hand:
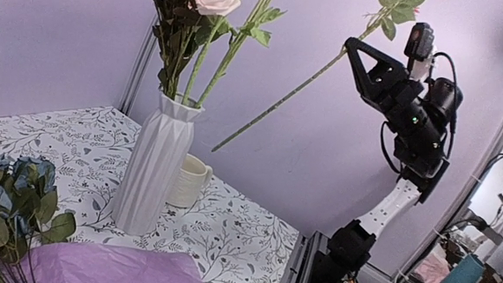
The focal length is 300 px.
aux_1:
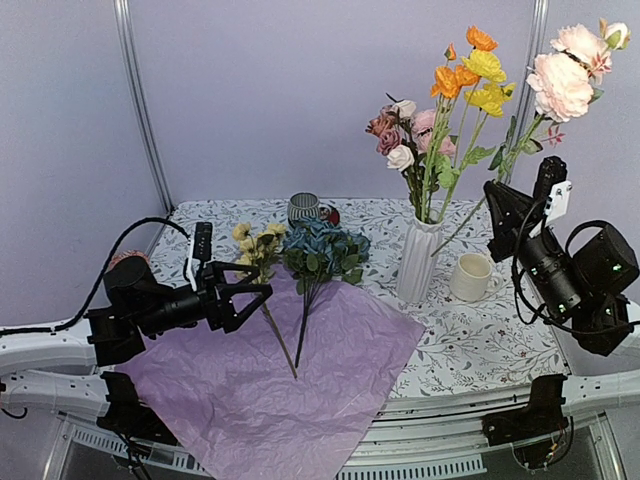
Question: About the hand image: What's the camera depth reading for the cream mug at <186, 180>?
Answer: 58.4 cm

